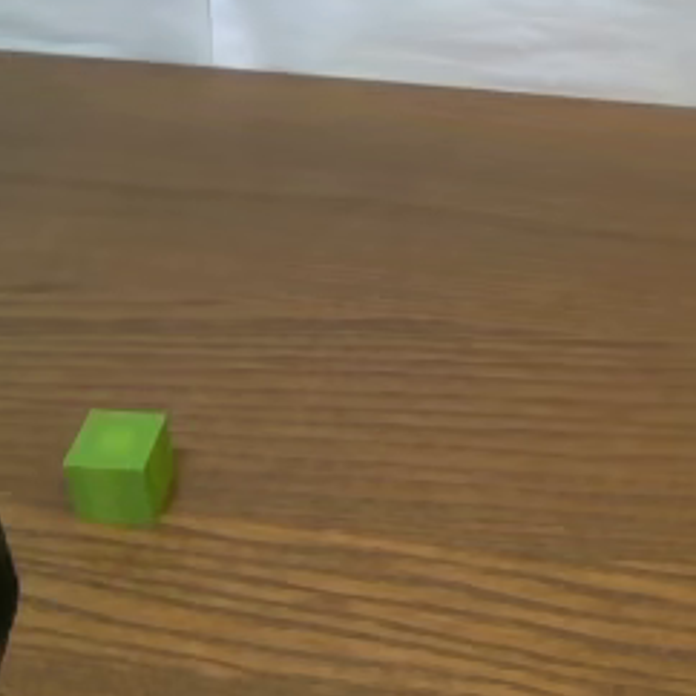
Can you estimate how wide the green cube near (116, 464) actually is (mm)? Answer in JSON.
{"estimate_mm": 35}
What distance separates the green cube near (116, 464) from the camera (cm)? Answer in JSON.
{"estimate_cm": 30.5}
